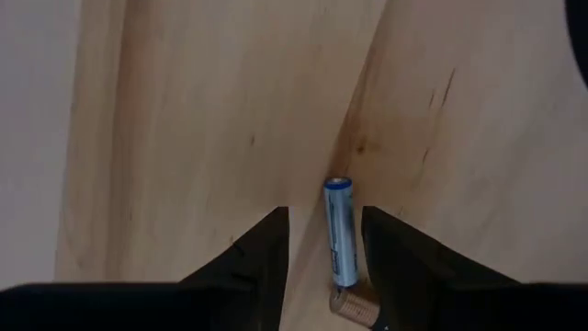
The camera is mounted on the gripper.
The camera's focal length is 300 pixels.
Query: Tell me the sideways offset of the blue-and-silver battery located at (x=340, y=231) relative to the end effector.
Result: Right: 0.6 cm
Query: What's the fingertip-to-target distance if the target is the copper-coloured battery located at (x=358, y=303)?
Result: 3.8 cm
